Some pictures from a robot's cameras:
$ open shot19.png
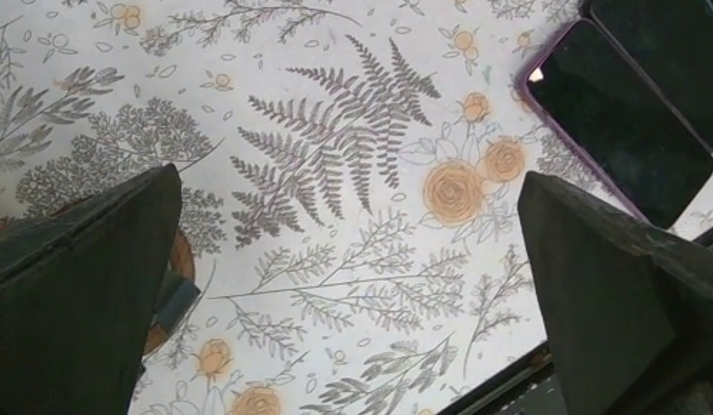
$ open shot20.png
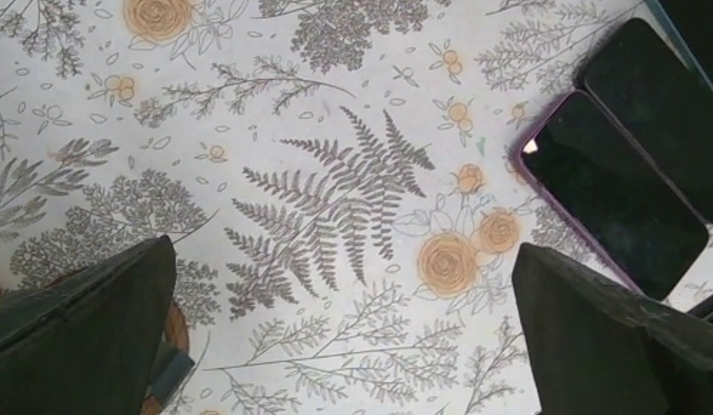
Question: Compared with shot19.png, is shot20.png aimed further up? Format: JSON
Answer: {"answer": "yes"}

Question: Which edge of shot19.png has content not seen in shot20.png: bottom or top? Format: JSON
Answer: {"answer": "bottom"}

